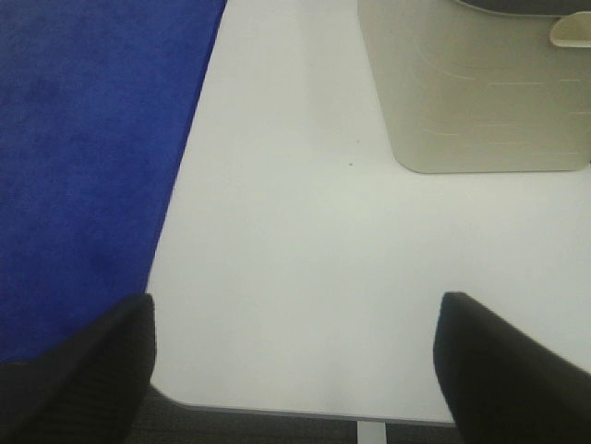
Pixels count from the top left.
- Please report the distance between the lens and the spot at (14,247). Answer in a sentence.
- Measured from the camera, the spot at (14,247) is 39.6 centimetres away.
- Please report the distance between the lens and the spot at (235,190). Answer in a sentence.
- Measured from the camera, the spot at (235,190) is 44.5 centimetres away.
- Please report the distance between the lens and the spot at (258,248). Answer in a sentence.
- Measured from the camera, the spot at (258,248) is 41.0 centimetres away.
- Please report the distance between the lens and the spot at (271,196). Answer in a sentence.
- Measured from the camera, the spot at (271,196) is 44.4 centimetres away.
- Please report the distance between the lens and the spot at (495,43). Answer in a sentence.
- Measured from the camera, the spot at (495,43) is 32.8 centimetres away.
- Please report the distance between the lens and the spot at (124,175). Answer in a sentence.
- Measured from the camera, the spot at (124,175) is 44.4 centimetres away.
